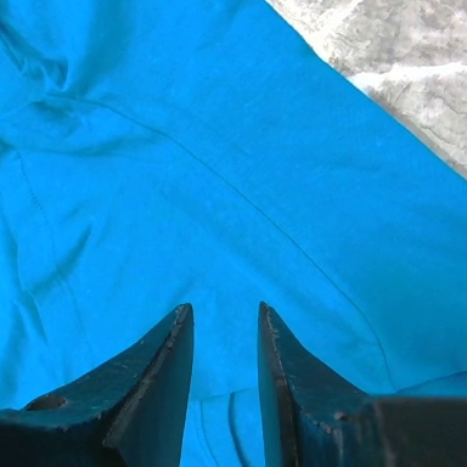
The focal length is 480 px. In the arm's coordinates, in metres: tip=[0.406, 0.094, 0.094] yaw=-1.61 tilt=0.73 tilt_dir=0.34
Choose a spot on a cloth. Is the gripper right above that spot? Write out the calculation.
Cloth: at (86, 150)
Going straight down, the gripper lands at: (283, 265)
Offset right in the picture ≈ -0.103 m
Offset up in the picture ≈ 0.053 m
Picture right, in the arm's axes = (cos(yaw), sin(yaw)) = (cos(-1.61), sin(-1.61)) = (-0.039, -0.999)
Picture up, in the arm's axes = (-sin(yaw), cos(yaw)) = (0.999, -0.039)
Move = offset right · picture right + offset up · picture up = -0.103 · (-0.039, -0.999) + 0.053 · (0.999, -0.039) = (0.057, 0.101) m
New position = tip + move = (0.406, 0.094) + (0.057, 0.101) = (0.463, 0.195) m
Distance to move = √(0.057² + 0.101²) = 0.116 m
Lined up (within 0.02 m)? 0.116 ≥ 0.02, so no
